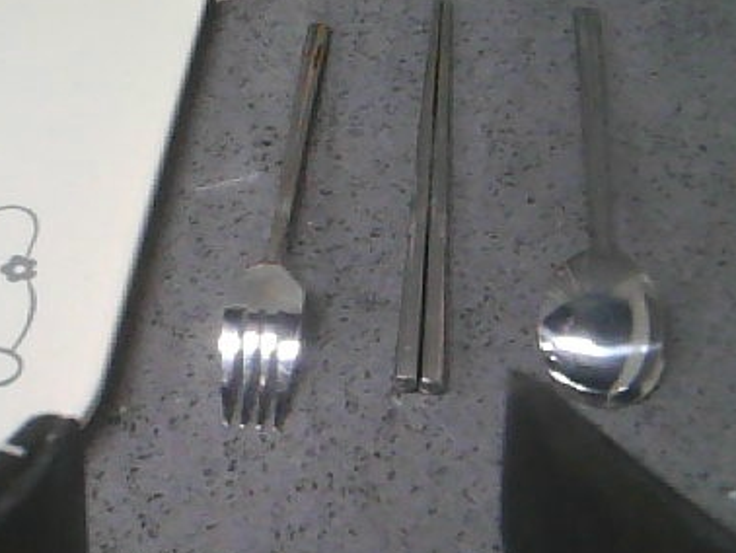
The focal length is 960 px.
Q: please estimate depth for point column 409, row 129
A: It's 35.2 centimeters away.
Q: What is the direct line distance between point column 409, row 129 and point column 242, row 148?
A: Around 6.2 centimeters.
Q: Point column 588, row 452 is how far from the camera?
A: Roughly 10.0 centimeters from the viewpoint.
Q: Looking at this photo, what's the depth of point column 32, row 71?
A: 36.6 centimeters, roughly.
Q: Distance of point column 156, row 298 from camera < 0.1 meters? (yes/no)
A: No.
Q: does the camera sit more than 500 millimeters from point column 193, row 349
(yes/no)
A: No.
